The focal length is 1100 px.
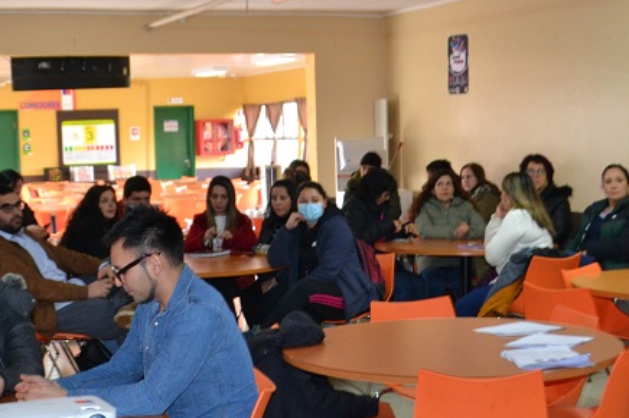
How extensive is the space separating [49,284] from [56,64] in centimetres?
653

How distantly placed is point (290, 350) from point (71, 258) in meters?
3.41

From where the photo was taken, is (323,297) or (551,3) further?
(551,3)

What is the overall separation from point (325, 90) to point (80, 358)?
6.66 metres

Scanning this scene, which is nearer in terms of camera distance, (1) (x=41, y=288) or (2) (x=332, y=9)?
(1) (x=41, y=288)

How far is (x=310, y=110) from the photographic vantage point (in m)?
13.2

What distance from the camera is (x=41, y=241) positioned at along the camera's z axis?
696 cm

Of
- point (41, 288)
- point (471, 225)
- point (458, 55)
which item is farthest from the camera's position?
point (458, 55)

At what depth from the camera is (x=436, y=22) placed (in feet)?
40.4

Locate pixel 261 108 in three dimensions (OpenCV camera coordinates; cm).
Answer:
(-101, -191, 2089)

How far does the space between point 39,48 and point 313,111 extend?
10.7 ft

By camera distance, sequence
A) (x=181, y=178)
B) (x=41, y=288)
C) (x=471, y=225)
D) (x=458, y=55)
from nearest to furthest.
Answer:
(x=41, y=288) < (x=471, y=225) < (x=458, y=55) < (x=181, y=178)

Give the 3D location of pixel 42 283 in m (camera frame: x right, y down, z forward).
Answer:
(-1.45, 0.40, 5.81)

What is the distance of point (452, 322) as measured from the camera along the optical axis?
470 cm

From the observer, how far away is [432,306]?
5.08m

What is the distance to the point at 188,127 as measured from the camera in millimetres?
21449

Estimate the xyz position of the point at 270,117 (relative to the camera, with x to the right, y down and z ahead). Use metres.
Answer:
(-0.83, -1.71, 20.44)

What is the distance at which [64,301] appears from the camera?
19.4 feet

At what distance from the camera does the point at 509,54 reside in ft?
36.3

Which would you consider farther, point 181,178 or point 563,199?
point 181,178

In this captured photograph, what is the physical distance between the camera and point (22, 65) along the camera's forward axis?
11.7m

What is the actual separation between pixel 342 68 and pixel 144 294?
10.1 m

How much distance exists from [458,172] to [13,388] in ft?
29.9
